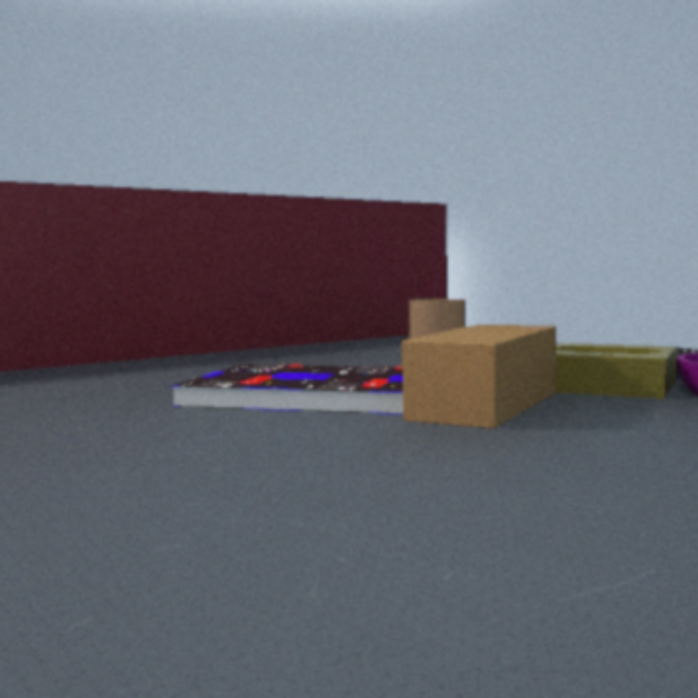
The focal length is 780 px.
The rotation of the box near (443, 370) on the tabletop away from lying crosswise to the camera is 60°.
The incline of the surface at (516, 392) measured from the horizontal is 90°.
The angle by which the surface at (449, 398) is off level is 90°.
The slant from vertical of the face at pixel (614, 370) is 0°.
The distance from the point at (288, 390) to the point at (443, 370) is 6 in.
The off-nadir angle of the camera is 84°.
